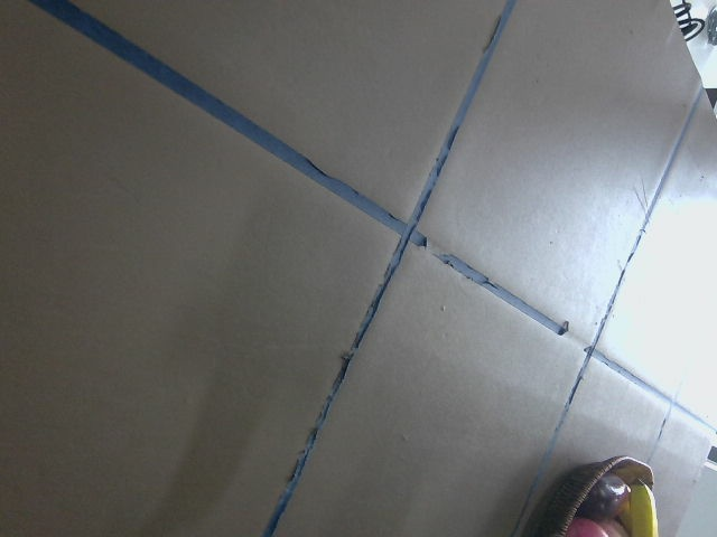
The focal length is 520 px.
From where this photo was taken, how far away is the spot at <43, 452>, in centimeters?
The spot at <43, 452> sits about 28.1 centimeters away.
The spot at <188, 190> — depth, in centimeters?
Somewhere near 29.8 centimeters.
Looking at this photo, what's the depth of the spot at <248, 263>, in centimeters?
Maybe 33.3 centimeters.
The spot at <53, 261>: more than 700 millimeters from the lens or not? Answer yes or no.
no
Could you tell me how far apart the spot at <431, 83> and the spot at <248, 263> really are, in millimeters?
Around 197 millimeters, point to point.
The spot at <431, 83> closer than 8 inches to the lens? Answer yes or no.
no
